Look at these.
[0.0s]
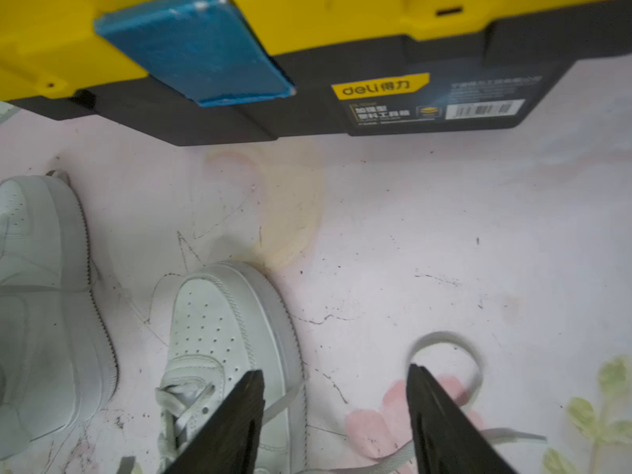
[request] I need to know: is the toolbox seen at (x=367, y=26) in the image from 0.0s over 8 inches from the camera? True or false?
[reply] false
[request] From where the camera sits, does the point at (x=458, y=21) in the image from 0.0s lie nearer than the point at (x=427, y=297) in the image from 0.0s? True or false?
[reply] true
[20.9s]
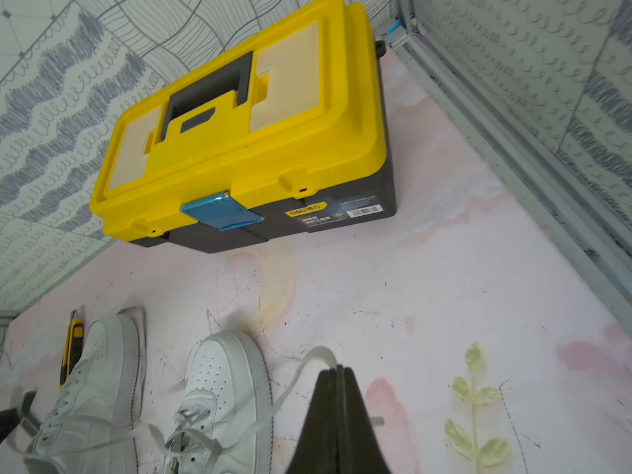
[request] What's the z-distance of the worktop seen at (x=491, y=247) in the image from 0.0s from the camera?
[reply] about 7.4 inches
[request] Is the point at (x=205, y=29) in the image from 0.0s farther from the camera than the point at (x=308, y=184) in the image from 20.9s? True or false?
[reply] false
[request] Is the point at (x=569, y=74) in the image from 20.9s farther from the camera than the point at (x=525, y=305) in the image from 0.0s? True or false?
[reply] true
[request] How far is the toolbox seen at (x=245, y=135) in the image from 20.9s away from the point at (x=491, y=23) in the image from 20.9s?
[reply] about 12.5 inches
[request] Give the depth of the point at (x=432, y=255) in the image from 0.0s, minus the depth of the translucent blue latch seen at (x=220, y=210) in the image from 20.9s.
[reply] -3.0 inches
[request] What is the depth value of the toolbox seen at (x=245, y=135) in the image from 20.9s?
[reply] about 9.2 inches
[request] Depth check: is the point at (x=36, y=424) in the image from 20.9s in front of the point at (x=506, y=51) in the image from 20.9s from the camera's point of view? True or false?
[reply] false
